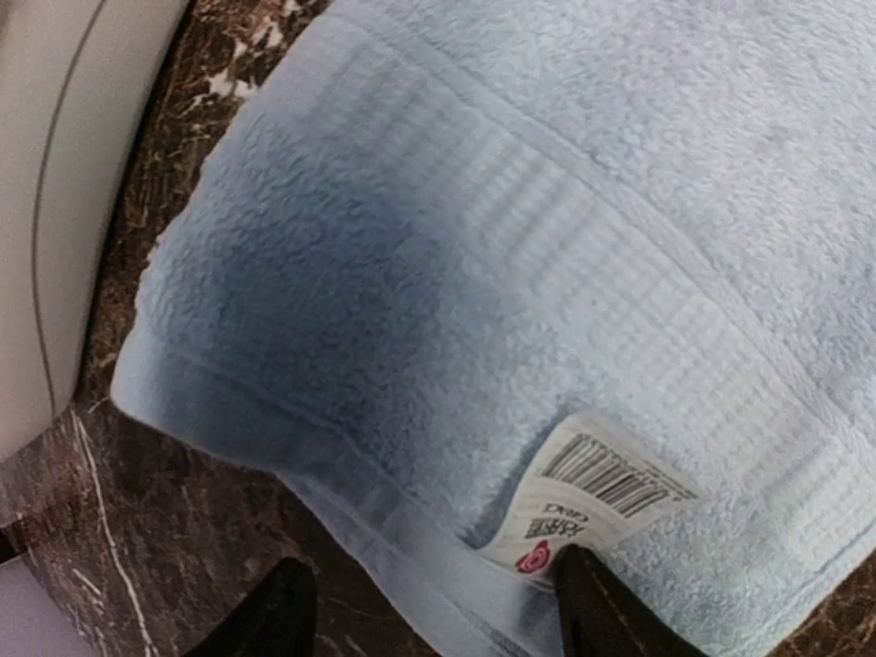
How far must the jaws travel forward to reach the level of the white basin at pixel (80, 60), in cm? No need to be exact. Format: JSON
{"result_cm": 5}

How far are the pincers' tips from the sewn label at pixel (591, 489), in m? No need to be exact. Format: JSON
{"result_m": 0.04}

